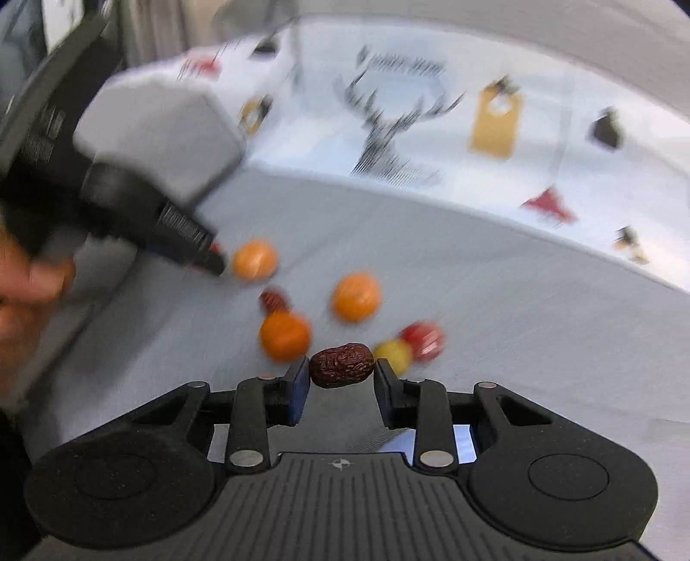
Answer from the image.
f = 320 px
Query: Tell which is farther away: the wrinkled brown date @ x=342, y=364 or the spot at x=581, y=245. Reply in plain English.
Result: That would be the spot at x=581, y=245.
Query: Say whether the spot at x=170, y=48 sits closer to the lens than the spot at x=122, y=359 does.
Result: no
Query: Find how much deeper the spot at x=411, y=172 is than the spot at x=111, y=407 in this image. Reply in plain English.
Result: 21.8 centimetres more distance.
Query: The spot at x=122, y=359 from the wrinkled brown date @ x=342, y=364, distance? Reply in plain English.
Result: Approximately 20.9 centimetres.
